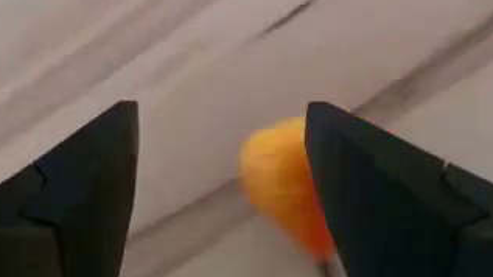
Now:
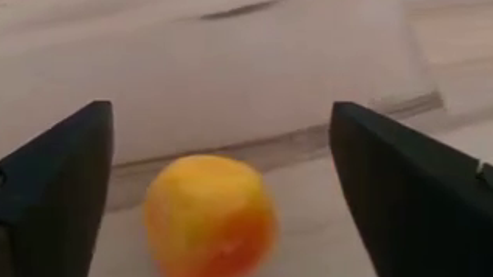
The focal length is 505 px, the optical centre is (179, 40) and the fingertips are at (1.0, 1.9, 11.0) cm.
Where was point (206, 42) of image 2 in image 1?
[268, 52]
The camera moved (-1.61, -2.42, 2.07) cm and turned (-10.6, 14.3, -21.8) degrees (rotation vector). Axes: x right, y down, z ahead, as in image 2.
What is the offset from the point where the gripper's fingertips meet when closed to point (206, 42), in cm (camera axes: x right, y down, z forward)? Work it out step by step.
Same point in image 1: (268, 52)
Lens distortion: small
With the camera's turn undone = (268, 52) rotated by (10.6, -14.3, 21.8) degrees = (151, -31)
Disparity in y = -31 - 42 = -73 px
Pixels from centre = -31 - 40 = -71 px
Depth = (focal length * move down - pixels from centre * move ahead) / disparity = (505 * (-2.42) - (-71) * 2.07) / (-73) = (-1222.1 - (-146.97)) / (-73) = -1075.13 / (-73) = 14.7 cm
Right of the camera = (x - centre x) * depth / focal length = (206 - 179) * 14.7 / 505 = 0.8 cm
Down from the camera = (y - centre y) * depth / focal length = (42 - 40) * 14.7 / 505 = 0.1 cm
From the fingertips = (right, down, depth) - fingertips = (0.8, 0.1, 14.7) - (1.0, 1.9, 11.0) = (-0.2, -1.8, 3.7) cm
Would the fingertips close on that exact spot? no
